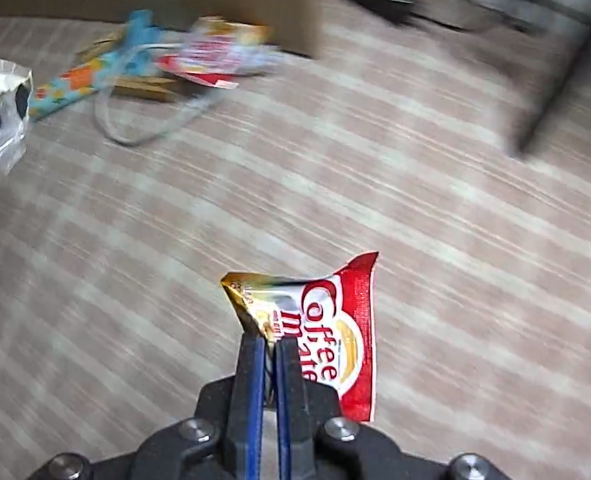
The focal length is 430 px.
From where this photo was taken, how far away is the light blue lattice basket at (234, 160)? not in view
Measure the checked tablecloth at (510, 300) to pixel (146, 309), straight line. 196mm
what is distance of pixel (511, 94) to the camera 230mm
